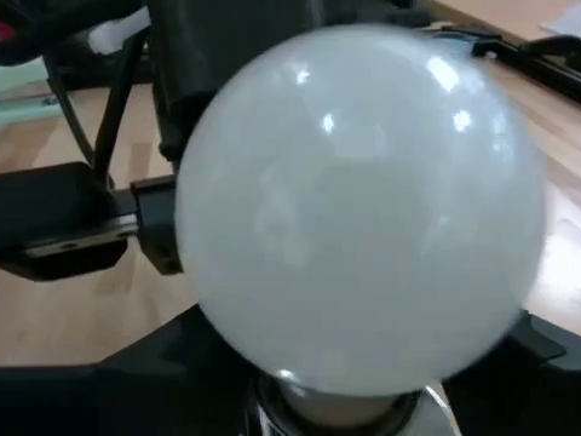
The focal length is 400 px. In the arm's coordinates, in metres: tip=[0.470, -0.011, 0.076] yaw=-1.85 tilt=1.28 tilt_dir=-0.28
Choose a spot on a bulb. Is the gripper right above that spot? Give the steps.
Bulb: pixel (358, 216)
Going straight down, the gripper lands at: (335, 424)
Offset right in the image ~ -0.004 m
Offset up in the image ~ -0.031 m (measured parallel to the ground, though from here the point appears above the landing spot)
Image right, in the arm's axes = (cos(yaw), sin(yaw)) = (cos(-1.85), sin(-1.85)) = (-0.276, -0.961)
Image up, in the arm's axes = (-sin(yaw), cos(yaw)) = (0.961, -0.276)
Move = offset right * image right + offset up * image up = -0.004 * (-0.276, -0.961) + (-0.031) * (0.961, -0.276) = (-0.029, 0.012) m
Target = tip + move = (0.470, -0.011) + (-0.029, 0.012) = (0.441, 0.001) m
Distance to move = sqrt((-0.029)**2 + 0.012**2) = 0.031 m
Lined up (within 0.02 m)? 0.031 >= 0.02, so no
